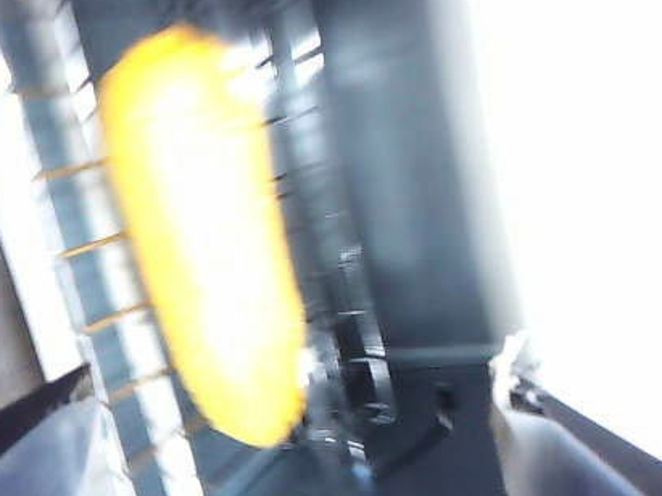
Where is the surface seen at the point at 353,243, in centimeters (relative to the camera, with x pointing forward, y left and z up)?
(39.5, -1.2, 0.2)

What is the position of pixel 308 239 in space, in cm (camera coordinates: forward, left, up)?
(38.3, 1.2, 0.5)

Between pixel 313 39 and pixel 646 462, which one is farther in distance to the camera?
pixel 313 39

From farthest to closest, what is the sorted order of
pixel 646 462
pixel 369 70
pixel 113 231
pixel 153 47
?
pixel 369 70 → pixel 113 231 → pixel 153 47 → pixel 646 462

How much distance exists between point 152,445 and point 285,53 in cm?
20.5

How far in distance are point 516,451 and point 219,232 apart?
151 mm

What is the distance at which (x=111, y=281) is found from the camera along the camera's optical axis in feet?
0.878

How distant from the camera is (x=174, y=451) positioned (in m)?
0.288

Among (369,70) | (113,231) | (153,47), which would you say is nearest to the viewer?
(153,47)

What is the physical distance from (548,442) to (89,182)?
21.5cm

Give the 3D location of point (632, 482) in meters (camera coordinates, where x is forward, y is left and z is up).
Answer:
(0.069, -0.028, -0.022)

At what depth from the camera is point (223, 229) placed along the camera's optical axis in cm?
22.7

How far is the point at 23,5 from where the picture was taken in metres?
0.246

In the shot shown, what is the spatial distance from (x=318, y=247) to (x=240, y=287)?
15.7cm

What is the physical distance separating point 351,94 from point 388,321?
0.124m

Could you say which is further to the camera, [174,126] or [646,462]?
[174,126]

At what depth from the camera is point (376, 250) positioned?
39.2 cm

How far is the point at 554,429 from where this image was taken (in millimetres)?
81

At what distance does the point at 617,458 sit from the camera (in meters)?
0.074

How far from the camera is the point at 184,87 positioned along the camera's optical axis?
0.706ft

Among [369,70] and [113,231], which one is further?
[369,70]

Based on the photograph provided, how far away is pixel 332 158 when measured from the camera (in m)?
0.386

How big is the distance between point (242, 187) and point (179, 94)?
0.034 m
